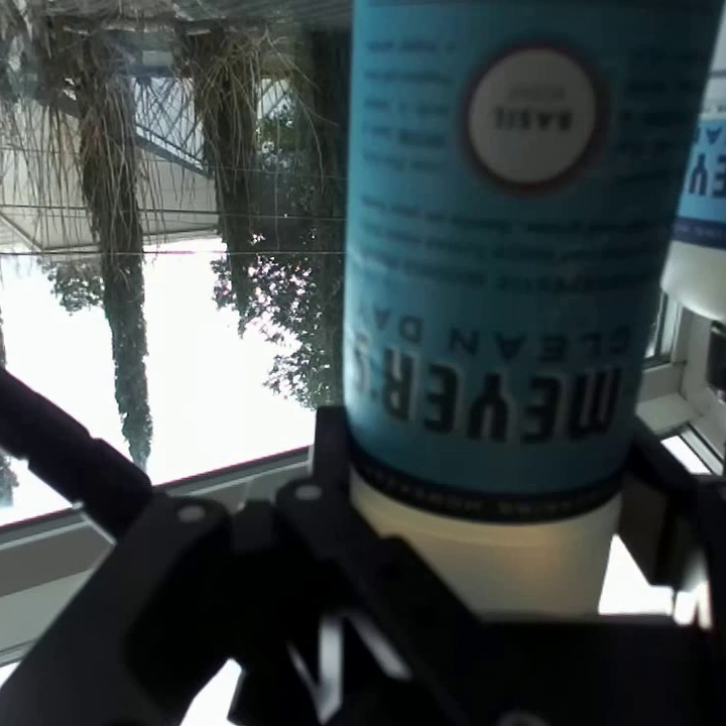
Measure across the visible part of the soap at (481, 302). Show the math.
Actual size: about 5.1 cm
Edges: (345, 298), (652, 308)
Size in pixels = sqrt((652 - 345)^2 + (308 - 298)^2) = 307 px
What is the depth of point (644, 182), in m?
0.108
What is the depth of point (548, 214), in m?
0.107
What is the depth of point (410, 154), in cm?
11.1
